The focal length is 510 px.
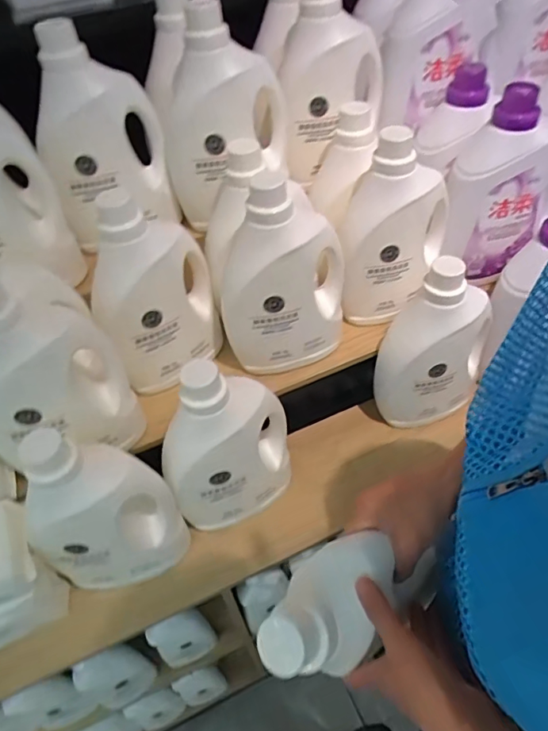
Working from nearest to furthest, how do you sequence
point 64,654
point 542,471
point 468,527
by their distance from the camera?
point 542,471 → point 468,527 → point 64,654

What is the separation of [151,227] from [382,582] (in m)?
0.520

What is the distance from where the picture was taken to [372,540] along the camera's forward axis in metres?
0.497

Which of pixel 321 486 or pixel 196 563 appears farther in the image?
pixel 321 486

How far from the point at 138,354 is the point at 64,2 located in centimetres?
58.6

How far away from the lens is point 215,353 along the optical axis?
88.5cm

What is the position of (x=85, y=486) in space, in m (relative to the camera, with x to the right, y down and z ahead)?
(-0.218, 0.140, 0.592)

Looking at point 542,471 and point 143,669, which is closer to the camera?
point 542,471

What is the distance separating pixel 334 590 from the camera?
0.481 meters

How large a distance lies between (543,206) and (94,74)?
29.59 inches

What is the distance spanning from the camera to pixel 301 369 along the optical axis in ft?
2.818

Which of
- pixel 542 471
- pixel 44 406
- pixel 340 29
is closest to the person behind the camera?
pixel 542 471

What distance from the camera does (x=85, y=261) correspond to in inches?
32.16

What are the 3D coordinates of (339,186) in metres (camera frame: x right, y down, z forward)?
(0.109, -0.296, 0.851)

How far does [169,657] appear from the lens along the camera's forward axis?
0.891 metres

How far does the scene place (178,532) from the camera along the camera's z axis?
74.5cm

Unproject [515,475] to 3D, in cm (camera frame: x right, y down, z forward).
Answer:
(15.5, 7.1, 32.6)

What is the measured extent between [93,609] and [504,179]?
3.022 ft

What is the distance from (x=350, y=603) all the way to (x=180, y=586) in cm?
37.1

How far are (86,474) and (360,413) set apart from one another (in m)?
0.515

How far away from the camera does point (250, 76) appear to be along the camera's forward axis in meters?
0.793

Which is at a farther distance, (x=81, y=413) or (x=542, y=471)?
(x=81, y=413)

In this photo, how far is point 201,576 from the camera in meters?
0.771
